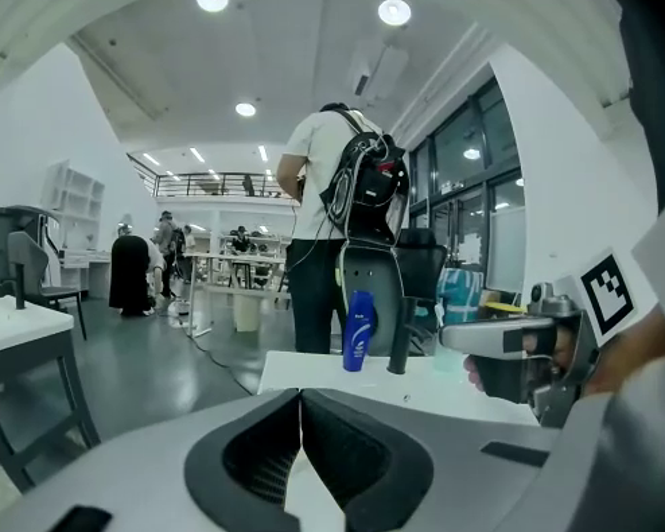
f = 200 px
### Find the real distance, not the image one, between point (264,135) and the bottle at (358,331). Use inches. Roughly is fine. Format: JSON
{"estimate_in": 239}

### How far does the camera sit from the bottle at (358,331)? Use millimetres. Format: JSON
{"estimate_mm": 410}

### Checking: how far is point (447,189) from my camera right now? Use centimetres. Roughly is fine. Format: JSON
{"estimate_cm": 423}

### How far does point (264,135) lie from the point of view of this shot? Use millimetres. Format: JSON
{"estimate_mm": 4882}

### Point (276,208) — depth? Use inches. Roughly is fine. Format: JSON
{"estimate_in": 204}

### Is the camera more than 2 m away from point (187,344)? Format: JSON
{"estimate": false}

